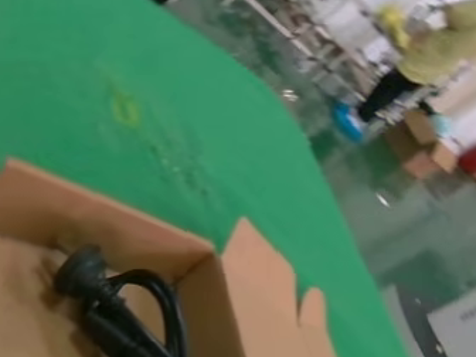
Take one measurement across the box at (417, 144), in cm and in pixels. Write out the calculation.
True size ≈ 58.5 cm
Opposite edges: (399, 121), (438, 171)
Size in the image = √((438 − 399)² + (171 − 121)²) = 63 px
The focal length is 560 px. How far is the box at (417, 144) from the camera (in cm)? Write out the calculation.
Depth = focal length × true size ÷ size in the image = 560 × 58.5 ÷ 63 = 520.0 cm
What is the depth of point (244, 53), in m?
3.96
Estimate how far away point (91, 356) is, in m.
0.34
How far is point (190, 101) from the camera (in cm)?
68.5
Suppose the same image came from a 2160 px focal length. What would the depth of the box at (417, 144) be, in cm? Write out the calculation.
Depth = focal length × true size ÷ size in the image = 2160 × 58.5 ÷ 63 = 2005.7 cm
